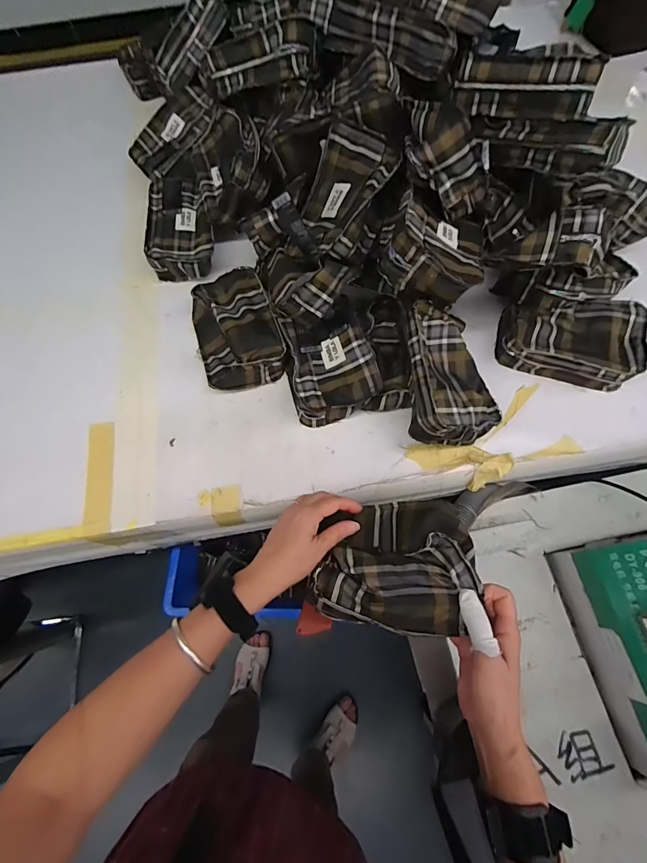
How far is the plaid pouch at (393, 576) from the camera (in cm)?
41.9
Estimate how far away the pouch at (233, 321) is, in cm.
60.6
